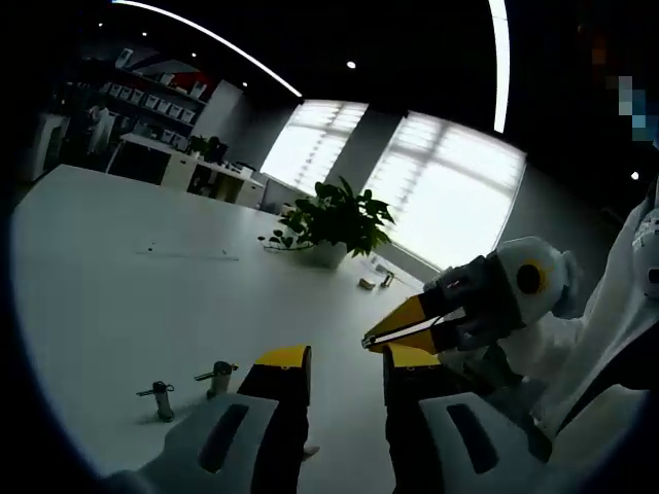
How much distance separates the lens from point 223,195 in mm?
3124

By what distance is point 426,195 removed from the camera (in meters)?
2.348

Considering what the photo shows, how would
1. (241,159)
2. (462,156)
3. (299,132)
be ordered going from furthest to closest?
1. (241,159)
2. (299,132)
3. (462,156)

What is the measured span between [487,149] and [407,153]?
105.0cm

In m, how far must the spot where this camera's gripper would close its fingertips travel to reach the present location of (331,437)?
0.199

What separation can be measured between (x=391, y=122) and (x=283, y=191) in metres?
1.946

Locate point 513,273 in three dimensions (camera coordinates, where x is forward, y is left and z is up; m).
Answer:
(0.135, -0.136, -0.018)

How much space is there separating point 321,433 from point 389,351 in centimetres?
21.4

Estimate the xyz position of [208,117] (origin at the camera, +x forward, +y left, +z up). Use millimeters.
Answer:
(3603, 3118, 3070)

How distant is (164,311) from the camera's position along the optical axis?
0.238m

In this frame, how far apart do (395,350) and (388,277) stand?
95.9cm

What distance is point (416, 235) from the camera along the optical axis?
238.1cm

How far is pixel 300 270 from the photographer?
0.712 metres

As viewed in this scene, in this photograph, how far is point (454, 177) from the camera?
2.191m

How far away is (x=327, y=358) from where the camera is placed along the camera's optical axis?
0.364m

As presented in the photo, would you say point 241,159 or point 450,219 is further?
point 241,159

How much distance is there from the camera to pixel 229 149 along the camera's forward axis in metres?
4.495

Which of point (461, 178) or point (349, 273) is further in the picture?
point (461, 178)

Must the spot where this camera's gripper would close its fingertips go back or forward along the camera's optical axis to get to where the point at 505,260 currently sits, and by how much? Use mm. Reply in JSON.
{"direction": "forward", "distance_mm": 28}

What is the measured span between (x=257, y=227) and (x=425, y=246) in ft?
6.273

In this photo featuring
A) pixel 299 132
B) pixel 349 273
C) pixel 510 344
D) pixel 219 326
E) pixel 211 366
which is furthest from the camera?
pixel 299 132

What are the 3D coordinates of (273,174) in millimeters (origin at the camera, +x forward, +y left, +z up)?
(3754, 1313, 1430)

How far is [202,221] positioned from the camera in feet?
2.070

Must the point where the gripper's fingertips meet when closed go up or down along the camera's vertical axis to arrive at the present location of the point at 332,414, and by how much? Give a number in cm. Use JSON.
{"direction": "down", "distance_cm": 17.1}

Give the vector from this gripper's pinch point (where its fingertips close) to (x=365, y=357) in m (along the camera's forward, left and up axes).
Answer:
(0.304, -0.042, -0.167)

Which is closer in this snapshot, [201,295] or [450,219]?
[201,295]

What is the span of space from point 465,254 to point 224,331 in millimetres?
2350
